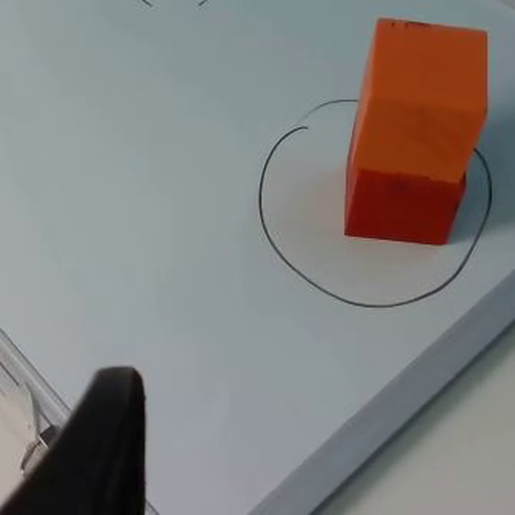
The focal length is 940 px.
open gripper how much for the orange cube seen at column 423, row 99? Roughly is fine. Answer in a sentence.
To fit around the orange cube seen at column 423, row 99, the fingers should spread 5 cm.
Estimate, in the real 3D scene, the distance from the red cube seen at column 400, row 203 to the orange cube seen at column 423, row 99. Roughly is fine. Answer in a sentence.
A straight line from the red cube seen at column 400, row 203 to the orange cube seen at column 423, row 99 would be 7 cm long.
